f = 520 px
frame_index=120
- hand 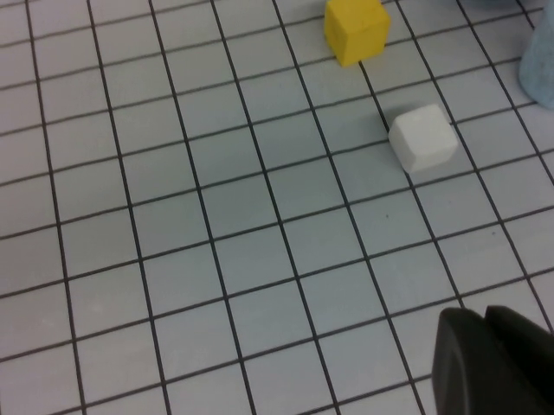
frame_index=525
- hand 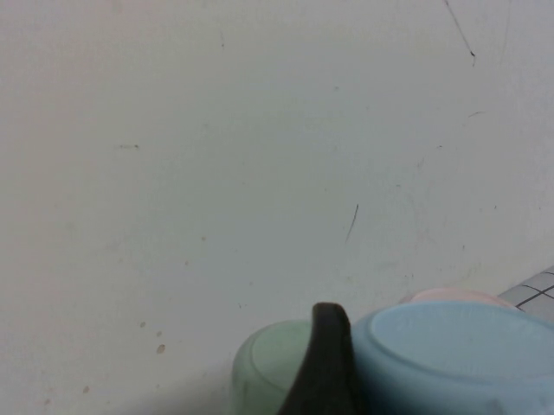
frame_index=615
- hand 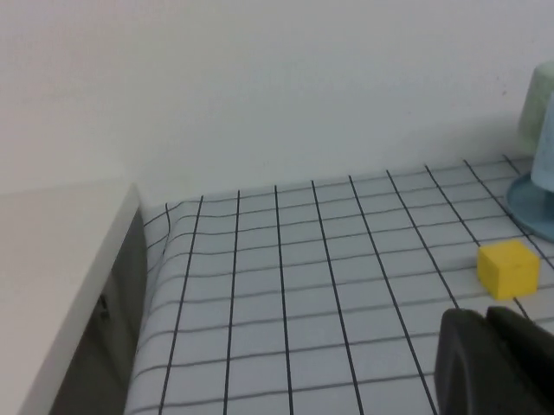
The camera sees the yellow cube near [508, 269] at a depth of 48 centimetres.
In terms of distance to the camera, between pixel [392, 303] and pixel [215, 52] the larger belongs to pixel [215, 52].
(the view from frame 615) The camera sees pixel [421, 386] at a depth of 41 centimetres.
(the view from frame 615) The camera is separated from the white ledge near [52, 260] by 60 centimetres.
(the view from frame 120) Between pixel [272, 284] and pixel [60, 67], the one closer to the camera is pixel [272, 284].
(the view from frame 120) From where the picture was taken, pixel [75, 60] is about 46 centimetres away.
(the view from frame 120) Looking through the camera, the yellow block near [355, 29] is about 43 centimetres away.
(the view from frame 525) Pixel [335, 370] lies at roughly 9 centimetres from the camera.
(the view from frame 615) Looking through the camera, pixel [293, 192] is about 75 centimetres away.
